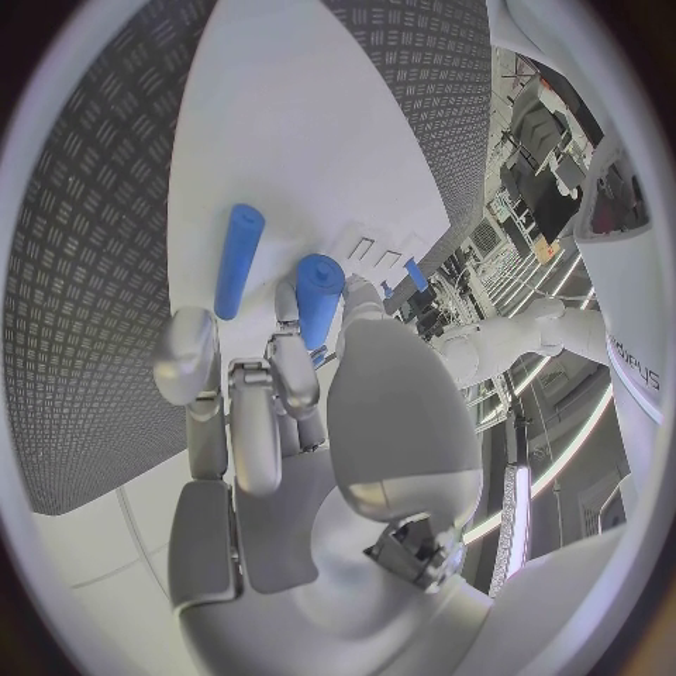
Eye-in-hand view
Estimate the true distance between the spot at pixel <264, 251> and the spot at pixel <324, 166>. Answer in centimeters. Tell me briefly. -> That's roughly 4.8 cm.
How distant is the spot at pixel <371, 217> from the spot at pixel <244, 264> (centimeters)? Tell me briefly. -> roughly 10.2 cm
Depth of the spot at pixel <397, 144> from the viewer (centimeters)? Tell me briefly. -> 8.7 cm from the camera.
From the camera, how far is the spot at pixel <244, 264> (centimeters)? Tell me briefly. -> I'd estimate 7.3 cm.
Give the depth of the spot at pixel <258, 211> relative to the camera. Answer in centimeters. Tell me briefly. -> It's 6.9 cm away.
